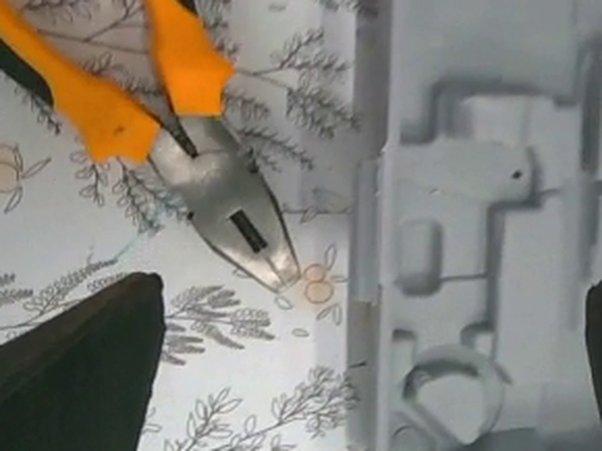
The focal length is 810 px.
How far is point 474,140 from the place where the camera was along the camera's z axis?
0.241 metres

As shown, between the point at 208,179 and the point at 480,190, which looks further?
the point at 480,190

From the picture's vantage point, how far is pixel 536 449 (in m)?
0.278

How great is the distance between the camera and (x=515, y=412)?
28.2cm

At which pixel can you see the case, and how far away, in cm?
(553,96), 25.6 cm

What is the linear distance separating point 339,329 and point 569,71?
11.3 centimetres

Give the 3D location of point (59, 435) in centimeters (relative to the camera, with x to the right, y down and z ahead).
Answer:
(-3.0, 2.7, 10.8)

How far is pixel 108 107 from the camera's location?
0.717ft

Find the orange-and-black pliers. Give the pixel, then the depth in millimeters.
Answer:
(104, 113), 219 millimeters

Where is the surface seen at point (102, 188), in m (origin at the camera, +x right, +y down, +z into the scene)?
(-0.057, -0.011, 0.243)

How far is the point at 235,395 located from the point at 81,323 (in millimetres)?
154

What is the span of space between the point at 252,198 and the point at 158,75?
4.4 centimetres

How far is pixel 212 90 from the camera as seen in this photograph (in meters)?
0.223

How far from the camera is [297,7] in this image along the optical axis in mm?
241

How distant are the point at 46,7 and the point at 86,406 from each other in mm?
146

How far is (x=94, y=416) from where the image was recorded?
120 mm

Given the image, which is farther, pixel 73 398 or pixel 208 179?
pixel 208 179

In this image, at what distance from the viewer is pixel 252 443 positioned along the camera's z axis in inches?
10.72

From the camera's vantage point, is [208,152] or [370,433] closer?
[208,152]
